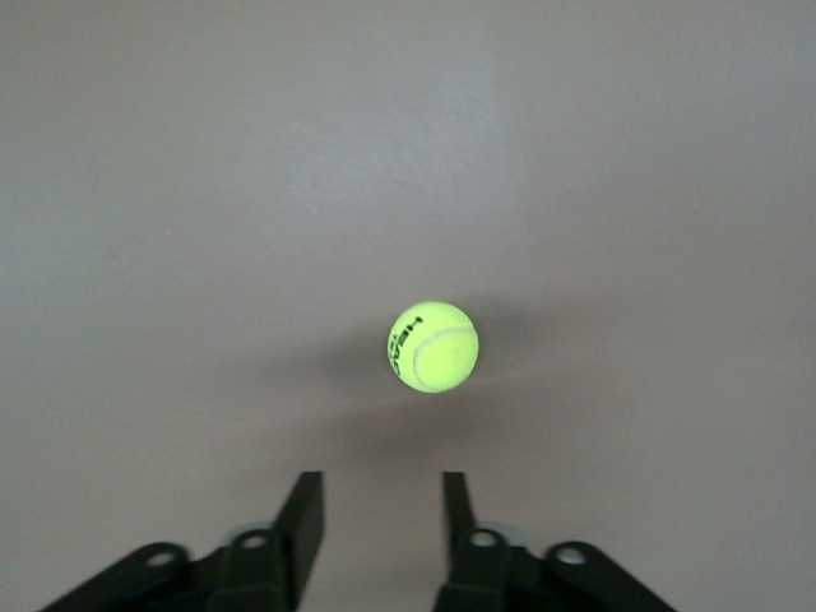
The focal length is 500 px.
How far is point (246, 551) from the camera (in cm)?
11.3
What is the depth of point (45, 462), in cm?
38.3
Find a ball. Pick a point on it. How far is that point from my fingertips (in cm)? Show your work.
Where the fingertips would meet: at (380, 498), depth ~ 16.4 cm
Ball: at (431, 338), depth ~ 32.1 cm
Ahead = object depth - fingertip depth = 32.1 - 16.4 = 15.7 cm
Right of the fingertips ~ 2.3 cm
Down from the fingertips ~ -4.5 cm
Distance = sqrt(ahead**2 + right**2 + down**2) = sqrt(15.7**2 + 2.3**2 + (-4.5)**2) = 16.5 cm
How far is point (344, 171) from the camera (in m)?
0.352
